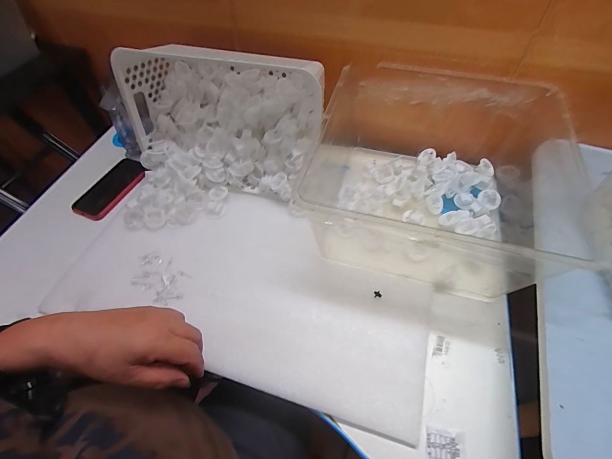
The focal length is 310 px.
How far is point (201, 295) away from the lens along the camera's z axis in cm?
43.1

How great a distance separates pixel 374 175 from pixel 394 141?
0.434ft

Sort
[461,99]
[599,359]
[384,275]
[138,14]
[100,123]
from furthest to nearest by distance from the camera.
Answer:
[100,123]
[138,14]
[461,99]
[384,275]
[599,359]

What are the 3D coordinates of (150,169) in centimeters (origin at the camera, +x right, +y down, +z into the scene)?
(-26.8, -10.3, 52.9)

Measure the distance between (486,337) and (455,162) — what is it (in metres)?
0.287

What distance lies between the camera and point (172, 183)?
51.3 centimetres

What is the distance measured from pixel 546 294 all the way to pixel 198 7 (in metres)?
0.667

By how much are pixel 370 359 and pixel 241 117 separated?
1.302 feet

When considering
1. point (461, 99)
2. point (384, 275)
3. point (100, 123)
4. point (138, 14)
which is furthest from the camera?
point (100, 123)

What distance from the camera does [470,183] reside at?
501 mm

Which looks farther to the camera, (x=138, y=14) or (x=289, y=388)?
(x=138, y=14)

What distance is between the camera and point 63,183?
1.879 ft

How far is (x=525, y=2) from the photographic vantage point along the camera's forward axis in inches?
15.09

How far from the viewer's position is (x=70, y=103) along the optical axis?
70.0 centimetres

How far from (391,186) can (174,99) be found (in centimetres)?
39.6

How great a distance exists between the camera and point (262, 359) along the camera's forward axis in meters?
0.374

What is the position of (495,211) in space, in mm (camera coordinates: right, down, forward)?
(297, -28, 481)

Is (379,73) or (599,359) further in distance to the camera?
(379,73)

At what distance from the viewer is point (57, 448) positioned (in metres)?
0.249

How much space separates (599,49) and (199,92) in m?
0.566

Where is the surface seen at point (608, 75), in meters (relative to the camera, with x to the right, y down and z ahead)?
(0.400, -0.204, 0.407)

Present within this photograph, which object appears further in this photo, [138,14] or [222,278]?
[138,14]

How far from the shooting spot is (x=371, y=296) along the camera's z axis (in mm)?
415
